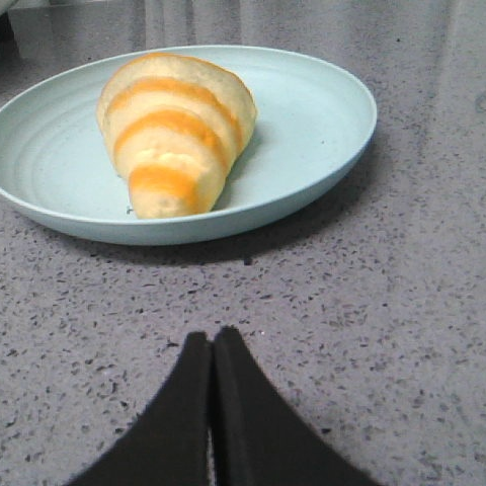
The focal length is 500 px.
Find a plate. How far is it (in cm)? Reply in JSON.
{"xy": [43, 157], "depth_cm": 27.7}
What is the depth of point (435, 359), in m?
0.160
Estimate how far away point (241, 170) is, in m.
0.255
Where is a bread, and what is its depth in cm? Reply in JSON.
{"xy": [175, 113], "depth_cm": 22.4}
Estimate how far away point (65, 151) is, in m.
0.284
